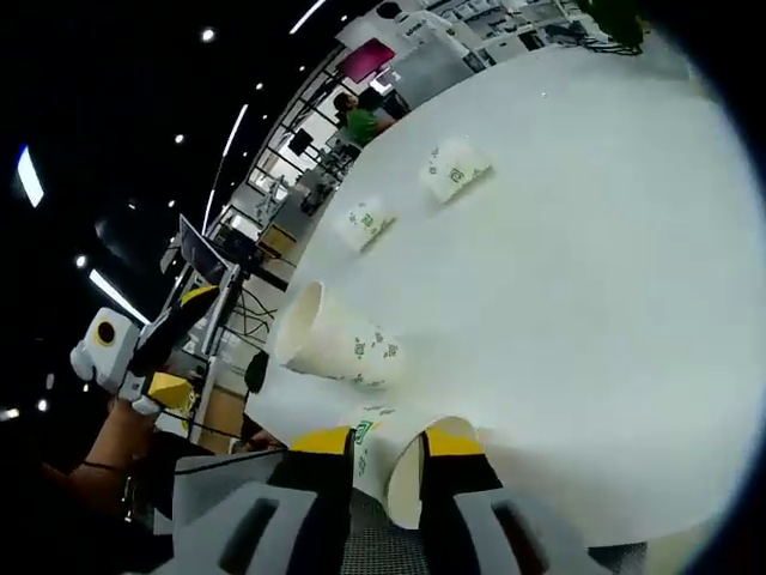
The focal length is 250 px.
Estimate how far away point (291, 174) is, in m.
4.603
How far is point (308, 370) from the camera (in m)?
0.173
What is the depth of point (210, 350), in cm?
53.7
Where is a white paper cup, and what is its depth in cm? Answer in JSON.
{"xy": [368, 218], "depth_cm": 35.9}
